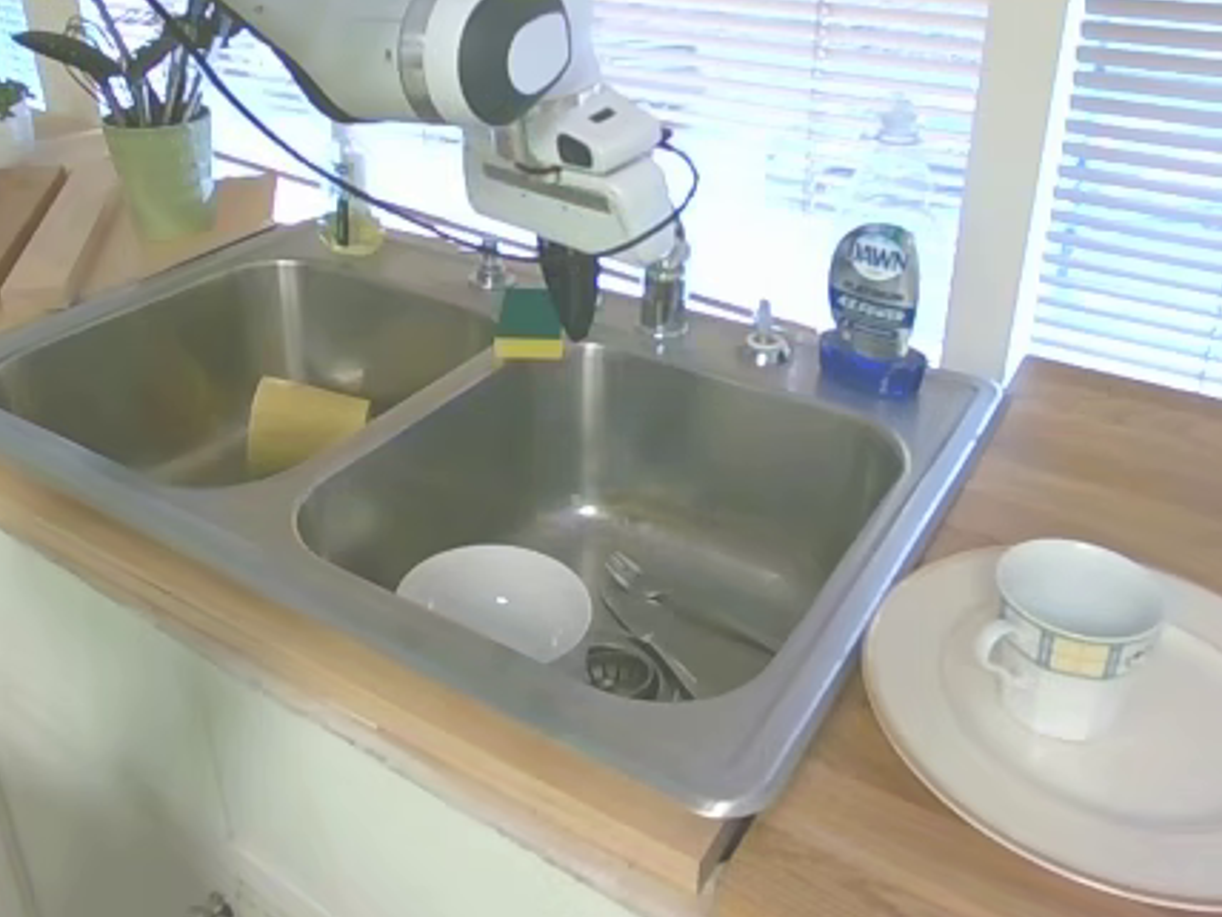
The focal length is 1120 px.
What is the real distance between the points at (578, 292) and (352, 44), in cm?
27.1
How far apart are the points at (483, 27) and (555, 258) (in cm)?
24.8
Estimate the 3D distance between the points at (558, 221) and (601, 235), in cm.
4.5
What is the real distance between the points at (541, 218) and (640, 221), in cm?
10.5
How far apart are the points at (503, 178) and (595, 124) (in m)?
0.121
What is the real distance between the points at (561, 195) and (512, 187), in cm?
5.3
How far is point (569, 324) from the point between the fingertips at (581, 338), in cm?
2.3
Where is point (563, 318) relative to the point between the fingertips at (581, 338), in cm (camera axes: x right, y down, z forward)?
-1.4, -1.6, -1.5
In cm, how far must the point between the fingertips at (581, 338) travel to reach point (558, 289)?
5.1
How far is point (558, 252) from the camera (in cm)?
87.4
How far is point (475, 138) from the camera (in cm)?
87.9
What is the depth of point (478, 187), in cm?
90.4
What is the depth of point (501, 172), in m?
0.876
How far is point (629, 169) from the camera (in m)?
0.781
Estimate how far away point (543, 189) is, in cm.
84.5
